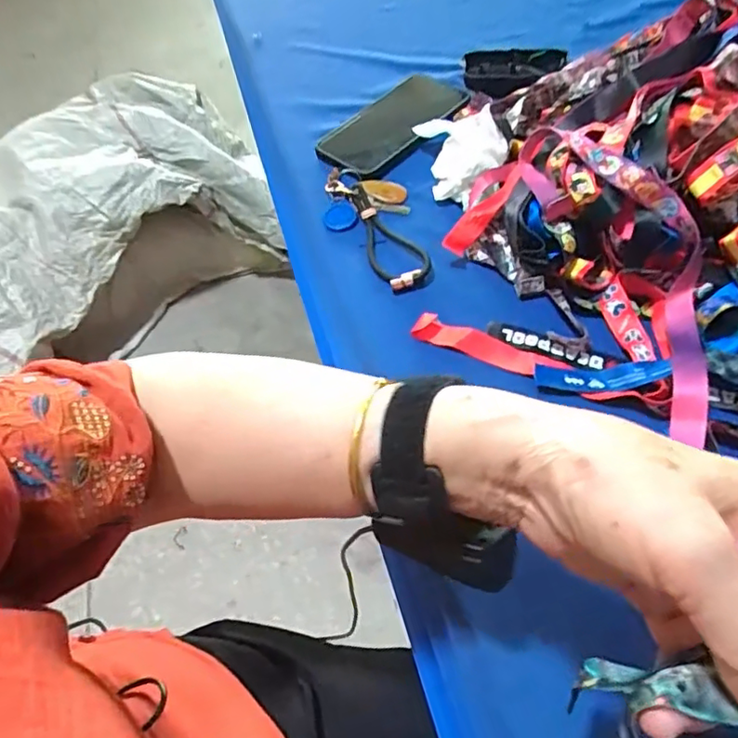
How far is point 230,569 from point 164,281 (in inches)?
27.67

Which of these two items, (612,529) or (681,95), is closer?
(612,529)

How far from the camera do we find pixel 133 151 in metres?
1.31

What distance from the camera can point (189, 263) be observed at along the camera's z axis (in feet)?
4.57

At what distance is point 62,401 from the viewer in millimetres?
267

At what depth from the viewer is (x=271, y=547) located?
3.635ft

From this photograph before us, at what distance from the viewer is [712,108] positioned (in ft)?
1.41

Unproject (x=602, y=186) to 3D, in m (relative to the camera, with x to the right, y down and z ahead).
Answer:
(0.174, -0.136, 0.432)

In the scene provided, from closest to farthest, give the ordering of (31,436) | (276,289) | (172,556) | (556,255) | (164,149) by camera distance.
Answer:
(31,436), (556,255), (172,556), (164,149), (276,289)

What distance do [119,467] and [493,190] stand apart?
367 mm

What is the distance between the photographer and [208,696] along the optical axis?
36.7cm

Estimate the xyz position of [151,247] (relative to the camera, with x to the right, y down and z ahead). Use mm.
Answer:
(-497, -277, 1329)

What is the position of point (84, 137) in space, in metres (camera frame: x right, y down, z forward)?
(-0.624, -0.508, 1.277)

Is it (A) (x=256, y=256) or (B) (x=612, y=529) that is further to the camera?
(A) (x=256, y=256)

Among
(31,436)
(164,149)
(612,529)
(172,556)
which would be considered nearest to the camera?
(612,529)

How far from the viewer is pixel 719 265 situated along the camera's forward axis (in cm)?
44.6

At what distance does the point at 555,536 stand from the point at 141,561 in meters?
1.07

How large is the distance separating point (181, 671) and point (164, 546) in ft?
2.63

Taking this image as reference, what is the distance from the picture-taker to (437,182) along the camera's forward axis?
537 mm

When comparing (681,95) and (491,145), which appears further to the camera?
(491,145)

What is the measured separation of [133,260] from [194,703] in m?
1.17

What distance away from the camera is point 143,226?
1280mm

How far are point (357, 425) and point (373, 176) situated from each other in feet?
1.19
